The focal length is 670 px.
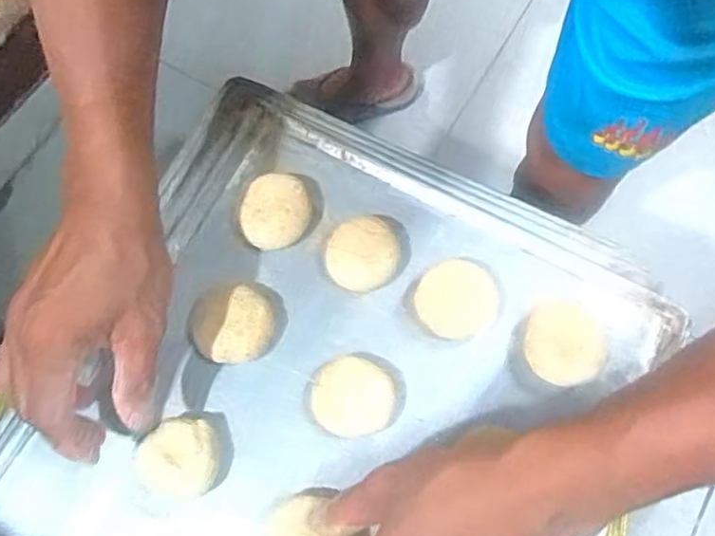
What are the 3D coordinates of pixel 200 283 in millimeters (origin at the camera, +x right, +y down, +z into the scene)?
(-104, 10, 443)

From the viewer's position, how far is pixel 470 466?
30.0cm

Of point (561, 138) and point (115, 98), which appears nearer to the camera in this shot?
point (115, 98)

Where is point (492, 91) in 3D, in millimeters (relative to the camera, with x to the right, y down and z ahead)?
(233, -305, 1159)

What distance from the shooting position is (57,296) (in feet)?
1.084

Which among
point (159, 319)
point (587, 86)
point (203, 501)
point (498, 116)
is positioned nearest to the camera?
point (159, 319)

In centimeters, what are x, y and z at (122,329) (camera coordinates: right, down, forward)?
(-12.2, 3.2, 34.7)

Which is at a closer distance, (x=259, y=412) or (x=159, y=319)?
(x=159, y=319)

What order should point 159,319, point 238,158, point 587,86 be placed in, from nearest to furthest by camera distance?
point 159,319 < point 238,158 < point 587,86

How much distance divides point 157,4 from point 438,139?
0.816 m

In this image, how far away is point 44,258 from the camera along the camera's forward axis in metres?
0.345

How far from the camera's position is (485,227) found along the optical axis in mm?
456

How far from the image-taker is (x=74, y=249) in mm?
342

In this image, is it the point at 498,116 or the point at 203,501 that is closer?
the point at 203,501

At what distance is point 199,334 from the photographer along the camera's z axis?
422 mm

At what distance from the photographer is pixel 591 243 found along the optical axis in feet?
1.506

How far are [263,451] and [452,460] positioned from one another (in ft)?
0.486

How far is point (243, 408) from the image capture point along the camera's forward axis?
42.1 centimetres

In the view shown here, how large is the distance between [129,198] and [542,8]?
1.046 metres

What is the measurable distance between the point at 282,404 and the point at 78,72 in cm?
22.4

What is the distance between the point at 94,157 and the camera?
0.336 m

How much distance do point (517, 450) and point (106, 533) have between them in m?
0.256

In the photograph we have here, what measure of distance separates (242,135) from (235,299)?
13.3 centimetres
